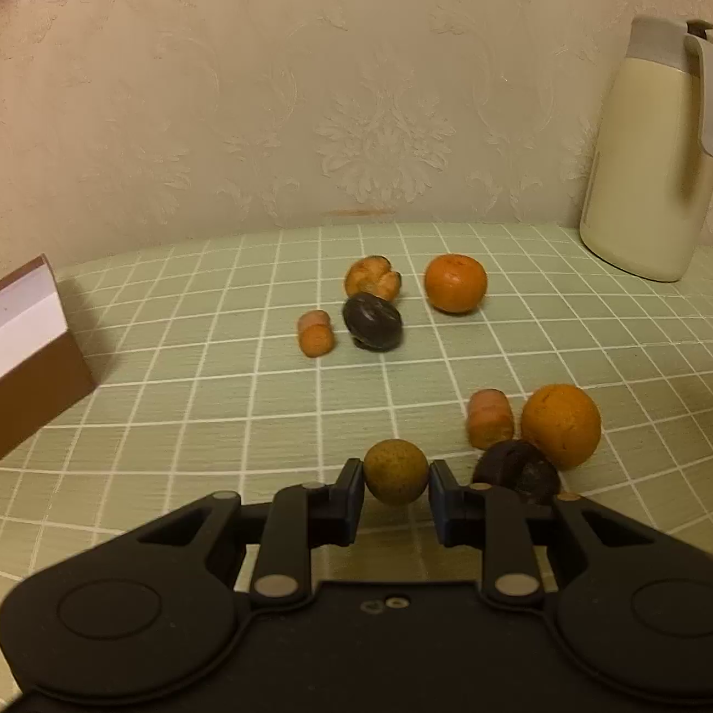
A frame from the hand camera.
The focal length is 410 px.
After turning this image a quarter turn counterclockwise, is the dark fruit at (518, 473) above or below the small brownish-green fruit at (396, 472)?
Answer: above
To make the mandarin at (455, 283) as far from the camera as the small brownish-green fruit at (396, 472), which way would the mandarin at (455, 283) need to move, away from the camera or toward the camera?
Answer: toward the camera
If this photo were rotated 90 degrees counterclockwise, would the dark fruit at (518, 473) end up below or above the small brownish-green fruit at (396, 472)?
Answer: above
